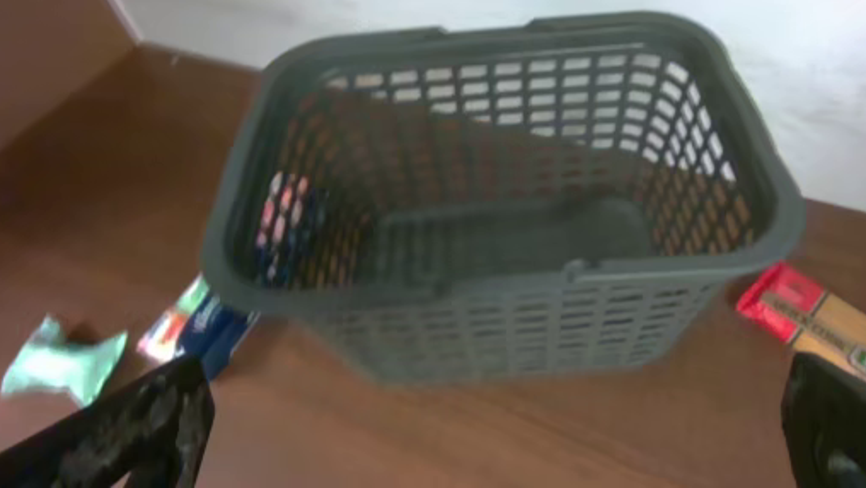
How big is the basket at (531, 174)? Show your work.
Physical span ≈ 43.1 cm
Opposite edges: (209, 224), (788, 177)
Span in the image = √((788 - 209)² + (224 - 177)²) = 581 px
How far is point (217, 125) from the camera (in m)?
0.899
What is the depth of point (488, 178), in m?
0.699
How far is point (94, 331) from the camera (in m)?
0.664
